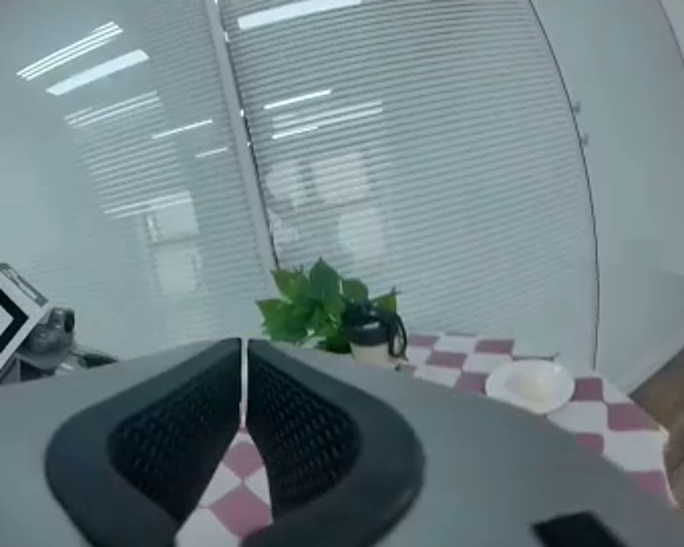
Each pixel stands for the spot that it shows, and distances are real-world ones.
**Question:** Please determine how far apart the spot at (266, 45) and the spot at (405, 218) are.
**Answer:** Somewhere around 25.3 inches.

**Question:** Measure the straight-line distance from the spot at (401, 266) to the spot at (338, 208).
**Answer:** It comes to 9.6 inches.

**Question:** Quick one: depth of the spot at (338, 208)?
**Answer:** 32.7 inches from the camera.

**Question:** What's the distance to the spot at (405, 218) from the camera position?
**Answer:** The depth is 34.1 inches.

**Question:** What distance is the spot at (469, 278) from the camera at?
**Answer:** The spot at (469, 278) sits about 37.0 inches away.

